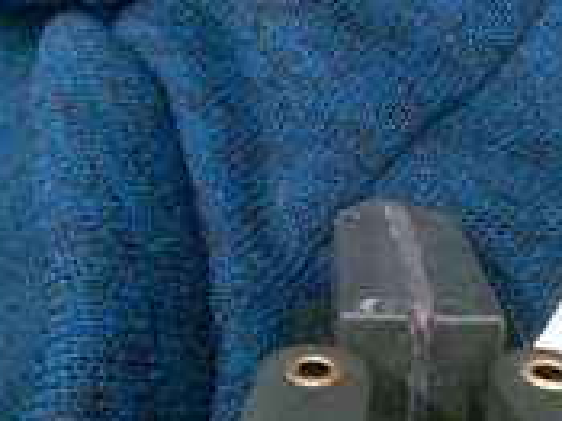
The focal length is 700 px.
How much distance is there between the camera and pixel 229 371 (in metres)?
0.10

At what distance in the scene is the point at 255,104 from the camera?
0.13 meters

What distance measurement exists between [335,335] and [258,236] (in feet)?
0.10

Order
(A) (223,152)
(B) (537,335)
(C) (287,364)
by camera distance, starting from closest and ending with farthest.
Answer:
(C) (287,364) < (B) (537,335) < (A) (223,152)

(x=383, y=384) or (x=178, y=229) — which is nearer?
(x=383, y=384)

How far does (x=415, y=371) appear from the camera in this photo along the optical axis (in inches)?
3.10

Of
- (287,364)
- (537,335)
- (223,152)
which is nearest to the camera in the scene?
(287,364)

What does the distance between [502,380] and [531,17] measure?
0.09 metres

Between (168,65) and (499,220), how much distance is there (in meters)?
0.06

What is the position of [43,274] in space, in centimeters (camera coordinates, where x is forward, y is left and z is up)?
(11.0, 3.7, -1.0)

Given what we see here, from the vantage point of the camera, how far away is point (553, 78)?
0.12 m

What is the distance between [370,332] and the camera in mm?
79

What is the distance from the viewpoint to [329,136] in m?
0.12

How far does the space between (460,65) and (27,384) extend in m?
0.09

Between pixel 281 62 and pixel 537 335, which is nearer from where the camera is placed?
pixel 537 335

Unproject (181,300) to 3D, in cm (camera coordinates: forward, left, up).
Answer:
(10.2, 1.4, -1.3)

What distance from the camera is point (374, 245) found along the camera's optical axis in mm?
93

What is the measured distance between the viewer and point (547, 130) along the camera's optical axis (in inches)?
4.65

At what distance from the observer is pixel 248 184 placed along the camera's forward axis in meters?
0.12

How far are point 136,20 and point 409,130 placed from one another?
0.176 ft

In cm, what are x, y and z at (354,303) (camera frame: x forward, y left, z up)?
(8.1, -0.9, -1.1)

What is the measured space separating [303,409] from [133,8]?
90mm
